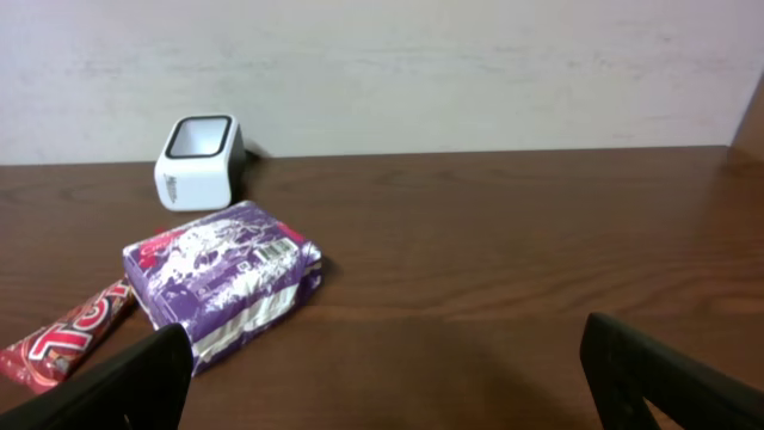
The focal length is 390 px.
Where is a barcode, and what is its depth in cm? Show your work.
Pixel: (279, 246)
Edges: (259, 256), (292, 242)
Apparent size = sqrt((292 - 259)^2 + (256 - 242)^2) = 36 px
Physical size: about 2.8 cm
Distance = focal length * physical size / apparent size = 390 * 2.8 / 36 = 30.3 cm
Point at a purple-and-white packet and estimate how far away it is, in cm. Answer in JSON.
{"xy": [221, 274], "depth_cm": 28.1}
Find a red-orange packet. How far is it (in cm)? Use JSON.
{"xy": [41, 358], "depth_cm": 26.7}
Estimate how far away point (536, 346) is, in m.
0.289
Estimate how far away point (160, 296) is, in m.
0.269
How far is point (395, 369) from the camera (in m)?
0.277
